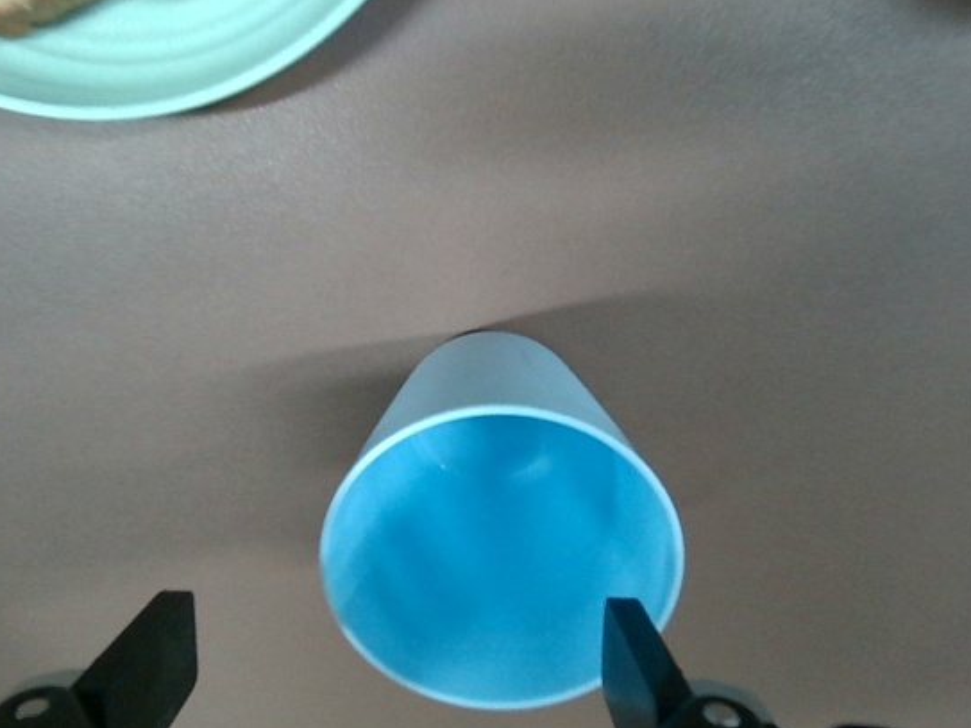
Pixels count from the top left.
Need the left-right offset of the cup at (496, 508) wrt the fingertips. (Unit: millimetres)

right 27 millimetres

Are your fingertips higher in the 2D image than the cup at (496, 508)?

no

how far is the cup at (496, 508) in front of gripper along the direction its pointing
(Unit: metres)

0.061 metres

